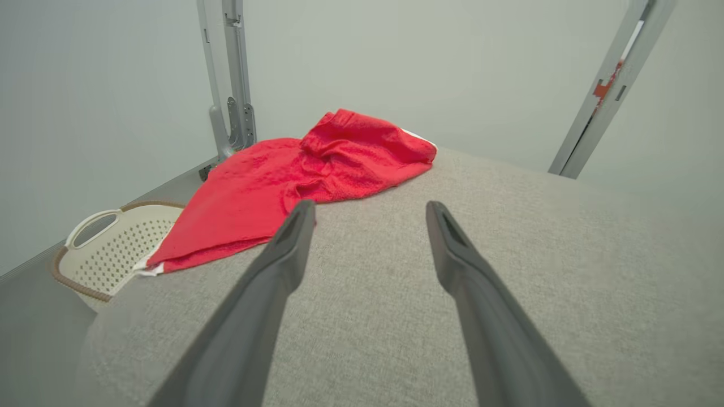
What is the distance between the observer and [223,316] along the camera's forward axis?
0.201 ft

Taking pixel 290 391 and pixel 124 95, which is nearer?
pixel 290 391

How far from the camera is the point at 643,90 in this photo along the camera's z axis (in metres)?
0.586

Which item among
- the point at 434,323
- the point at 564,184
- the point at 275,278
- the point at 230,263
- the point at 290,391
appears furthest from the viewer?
the point at 564,184

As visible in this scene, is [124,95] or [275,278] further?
[124,95]

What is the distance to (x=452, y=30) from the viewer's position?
26.07 inches

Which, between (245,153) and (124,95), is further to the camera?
(124,95)

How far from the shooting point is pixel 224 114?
94.9 cm

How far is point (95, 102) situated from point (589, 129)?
115.2cm

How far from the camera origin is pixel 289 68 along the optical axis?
864 millimetres

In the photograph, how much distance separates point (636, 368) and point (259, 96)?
1064 millimetres

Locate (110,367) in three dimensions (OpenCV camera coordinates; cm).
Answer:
(-18.3, 12.6, 18.6)

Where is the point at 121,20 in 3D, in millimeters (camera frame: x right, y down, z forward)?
(-532, -385, 571)

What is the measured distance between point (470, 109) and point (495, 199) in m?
0.461

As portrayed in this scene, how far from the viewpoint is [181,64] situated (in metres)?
0.739

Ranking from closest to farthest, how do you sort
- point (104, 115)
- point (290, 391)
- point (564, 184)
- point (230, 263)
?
point (290, 391), point (230, 263), point (564, 184), point (104, 115)

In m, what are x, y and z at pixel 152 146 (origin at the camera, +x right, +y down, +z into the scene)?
(-0.570, -0.129, 0.727)

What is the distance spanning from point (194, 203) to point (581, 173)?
0.881m

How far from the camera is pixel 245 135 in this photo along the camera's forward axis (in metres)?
1.040

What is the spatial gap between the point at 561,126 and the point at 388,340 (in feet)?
2.413

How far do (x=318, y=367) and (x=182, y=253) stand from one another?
0.164m

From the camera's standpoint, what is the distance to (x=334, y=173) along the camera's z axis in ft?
1.104

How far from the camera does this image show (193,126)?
0.834 m
